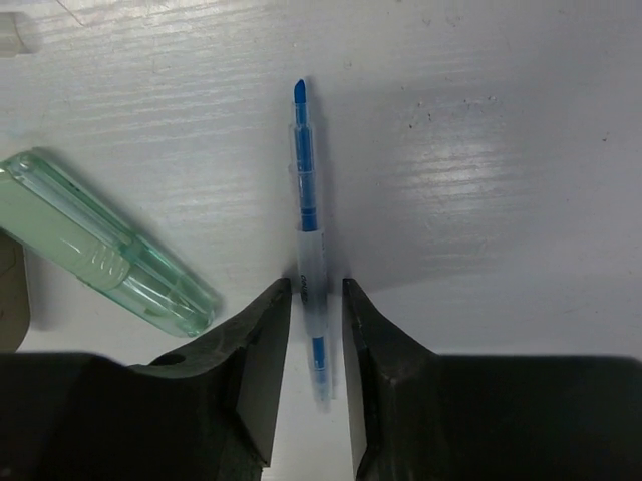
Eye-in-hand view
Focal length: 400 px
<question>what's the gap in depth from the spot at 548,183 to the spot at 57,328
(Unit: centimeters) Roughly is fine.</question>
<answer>4</answer>
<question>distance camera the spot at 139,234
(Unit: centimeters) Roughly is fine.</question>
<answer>14</answer>
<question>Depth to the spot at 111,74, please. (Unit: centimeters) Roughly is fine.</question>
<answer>11</answer>
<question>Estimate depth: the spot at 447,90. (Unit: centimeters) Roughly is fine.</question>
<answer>11</answer>
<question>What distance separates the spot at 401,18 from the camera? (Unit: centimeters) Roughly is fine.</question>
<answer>10</answer>
